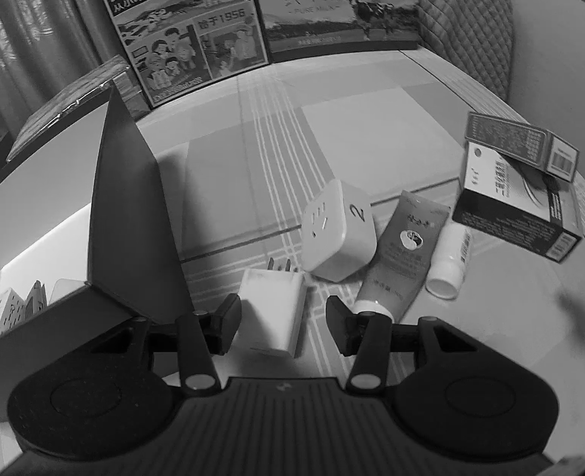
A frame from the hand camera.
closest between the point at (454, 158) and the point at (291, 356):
the point at (291, 356)
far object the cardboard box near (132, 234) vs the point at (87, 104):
the point at (87, 104)
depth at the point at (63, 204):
26.6 centimetres
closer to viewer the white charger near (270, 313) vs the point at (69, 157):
the white charger near (270, 313)
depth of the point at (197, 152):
30.4 centimetres
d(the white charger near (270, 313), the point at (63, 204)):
30.6 centimetres
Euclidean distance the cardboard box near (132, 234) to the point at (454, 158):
28.2 centimetres
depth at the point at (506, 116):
27.0 centimetres
